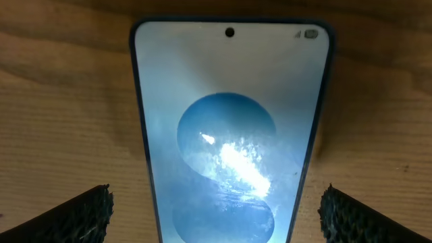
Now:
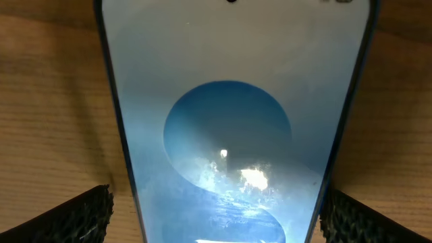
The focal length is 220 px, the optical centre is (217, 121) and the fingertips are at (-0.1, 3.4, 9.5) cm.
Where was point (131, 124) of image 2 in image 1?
[152, 126]
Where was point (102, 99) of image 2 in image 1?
[129, 106]
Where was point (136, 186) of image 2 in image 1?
[152, 176]
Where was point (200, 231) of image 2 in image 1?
[203, 213]
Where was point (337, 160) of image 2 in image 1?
[314, 156]
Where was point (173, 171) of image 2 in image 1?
[183, 163]
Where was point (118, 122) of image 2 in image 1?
[142, 126]
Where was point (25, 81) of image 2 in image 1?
[68, 91]
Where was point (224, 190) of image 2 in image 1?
[224, 178]
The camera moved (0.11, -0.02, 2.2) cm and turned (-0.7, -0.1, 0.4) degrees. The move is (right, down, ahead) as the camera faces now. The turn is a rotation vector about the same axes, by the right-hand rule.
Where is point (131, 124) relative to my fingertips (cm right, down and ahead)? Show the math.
Match in image 1: (152, 126)
Lens distortion: small
Corrected for the turn = (152, 126) rotated by (0.7, 0.1, -0.4) degrees = (152, 124)
Shift in x = 152 - 131 = 21 px
Pixels from centre = 152 - 217 = -65 px
Depth = (focal length · move right - pixels from centre · move ahead) / shift = (220 · 0.11 - (-65) · 2.2) / 21 = (24.2 - (-143)) / 21 = 167.2 / 21 = 8.0 cm
Right of the camera = (x - centre x) · depth / focal length = (131 - 217) · 8.0 / 220 = -3.1 cm
Down from the camera = (y - centre y) · depth / focal length = (124 - 121) · 8.0 / 220 = 0.1 cm
From the fingertips = (right, down, depth) - fingertips = (-3.1, 0.1, 8.0) - (-0.1, 3.4, 9.5) = (-3.0, -3.3, -1.5) cm
Would closing now pinch that exact spot? no
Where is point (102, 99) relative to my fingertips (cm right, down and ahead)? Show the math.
Match in image 1: (129, 106)
Lens distortion: small
Corrected for the turn = (129, 106) rotated by (0.7, 0.1, -0.4) degrees = (129, 104)
Shift in x = 129 - 102 = 27 px
Pixels from centre = 129 - 217 = -88 px
Depth = (focal length · move right - pixels from centre · move ahead) / shift = (220 · 0.11 - (-88) · 2.2) / 27 = (24.2 - (-193.6)) / 27 = 217.8 / 27 = 8.1 cm
Right of the camera = (x - centre x) · depth / focal length = (102 - 217) · 8.1 / 220 = -4.2 cm
Down from the camera = (y - centre y) · depth / focal length = (99 - 121) · 8.1 / 220 = -0.8 cm
From the fingertips = (right, down, depth) - fingertips = (-4.2, -0.8, 8.1) - (-0.1, 3.4, 9.5) = (-4.1, -4.2, -1.4) cm
Would closing now pinch that exact spot? no
